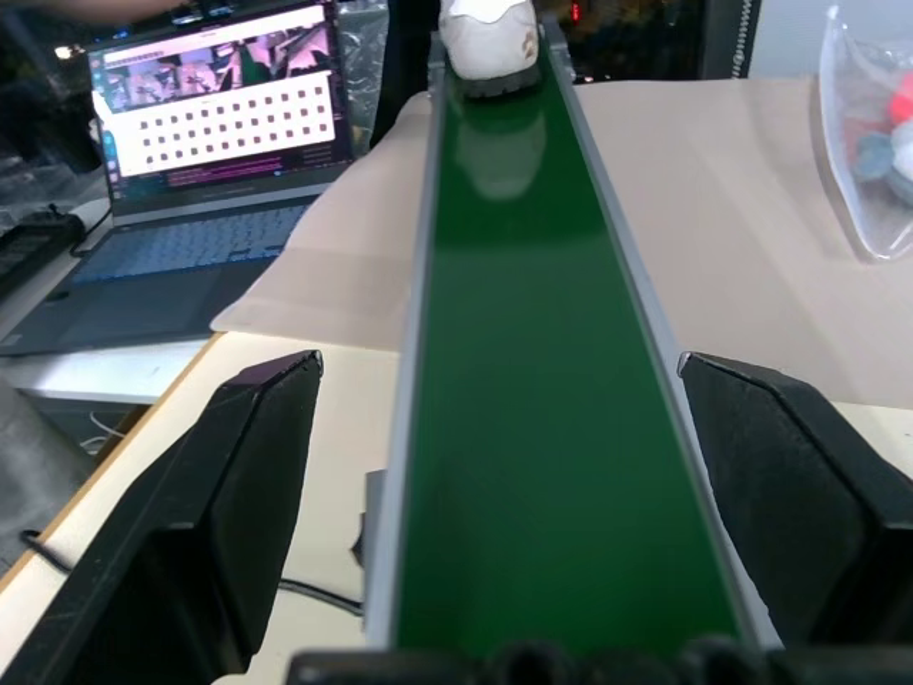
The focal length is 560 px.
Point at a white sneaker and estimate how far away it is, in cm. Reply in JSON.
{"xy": [490, 36], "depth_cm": 34.9}
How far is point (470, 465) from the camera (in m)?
0.151
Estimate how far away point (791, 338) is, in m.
0.280
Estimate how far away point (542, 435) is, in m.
0.155
